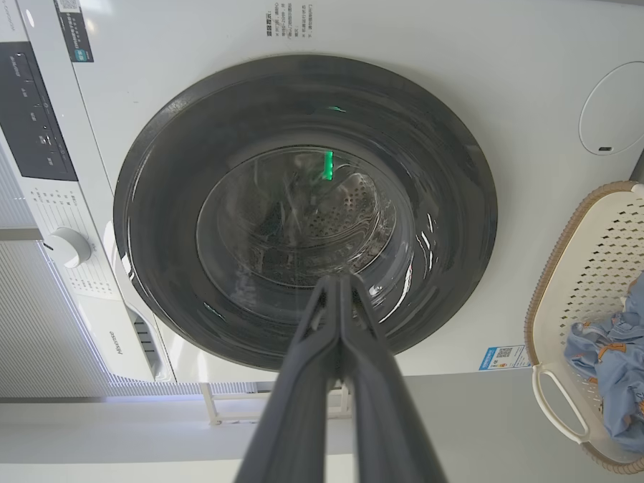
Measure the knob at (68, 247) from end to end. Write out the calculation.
Real span ≈ 5.2 cm
Opposite edges: (57, 228), (78, 264)
Apparent span = √((78 − 57)² + (264 − 228)²) = 42 px
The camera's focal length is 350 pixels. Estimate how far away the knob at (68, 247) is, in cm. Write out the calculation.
Distance from the camera = focal length × real span ÷ apparent span = 350 × 5.2 ÷ 42 = 43.3 cm
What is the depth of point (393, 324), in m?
0.515
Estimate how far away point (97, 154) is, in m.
0.386
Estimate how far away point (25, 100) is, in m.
0.354
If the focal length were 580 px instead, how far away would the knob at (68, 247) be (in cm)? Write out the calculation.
Distance from the camera = focal length × real span ÷ apparent span = 580 × 5.2 ÷ 42 = 71.8 cm
